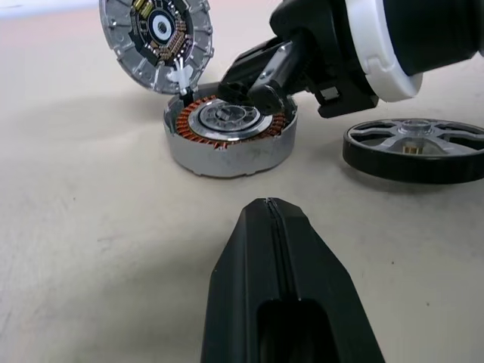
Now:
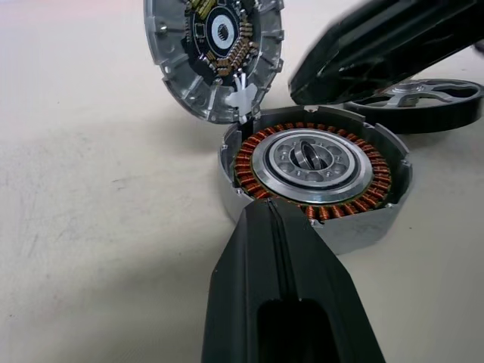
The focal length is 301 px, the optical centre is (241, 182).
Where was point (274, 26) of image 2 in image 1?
[204, 22]
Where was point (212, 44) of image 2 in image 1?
[154, 36]
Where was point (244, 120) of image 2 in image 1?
[184, 92]
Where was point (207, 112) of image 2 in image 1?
[153, 84]
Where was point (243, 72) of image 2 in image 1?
[181, 57]
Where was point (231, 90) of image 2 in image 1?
[171, 69]
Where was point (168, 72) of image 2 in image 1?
[120, 54]
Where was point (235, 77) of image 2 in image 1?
[175, 61]
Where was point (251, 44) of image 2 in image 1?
[186, 36]
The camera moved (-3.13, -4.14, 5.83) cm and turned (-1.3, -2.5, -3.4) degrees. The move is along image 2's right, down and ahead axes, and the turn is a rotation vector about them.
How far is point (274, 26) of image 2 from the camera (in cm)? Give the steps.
In image 1: (204, 22)
Lens distortion: small
Corrected for the turn = (204, 22) rotated by (1.3, 2.5, 3.4) degrees = (227, 12)
Parallax in x = 227 - 274 = -47 px
Pixels from centre = 227 - 241 = -14 px
Depth = (focal length * move right - pixels from centre * move ahead) / parallax = (301 * (-3.13) - (-14) * 5.83) / (-47) = (-942.13 - (-81.62)) / (-47) = -860.51 / (-47) = 18.3 cm
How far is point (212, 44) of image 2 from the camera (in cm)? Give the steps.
In image 1: (154, 36)
Lens distortion: small
Corrected for the turn = (154, 36) rotated by (1.3, 2.5, 3.4) degrees = (176, 25)
Parallax in x = 176 - 212 = -36 px
Pixels from centre = 176 - 241 = -65 px
Depth = (focal length * move right - pixels from centre * move ahead) / parallax = (301 * (-3.13) - (-65) * 5.83) / (-36) = (-942.13 - (-378.95)) / (-36) = -563.18 / (-36) = 15.6 cm
